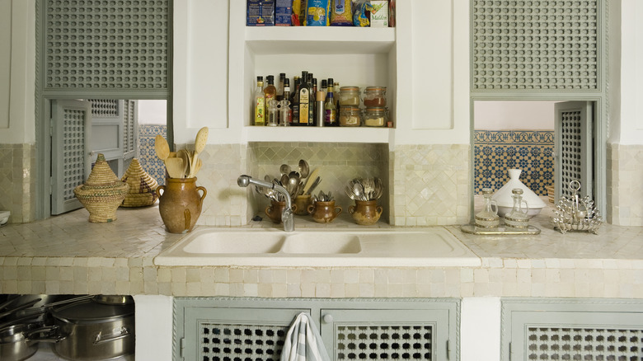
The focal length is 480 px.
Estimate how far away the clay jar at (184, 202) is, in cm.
231.8
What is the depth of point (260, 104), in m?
2.674
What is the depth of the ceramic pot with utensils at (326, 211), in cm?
260.9
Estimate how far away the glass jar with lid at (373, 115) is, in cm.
263.1
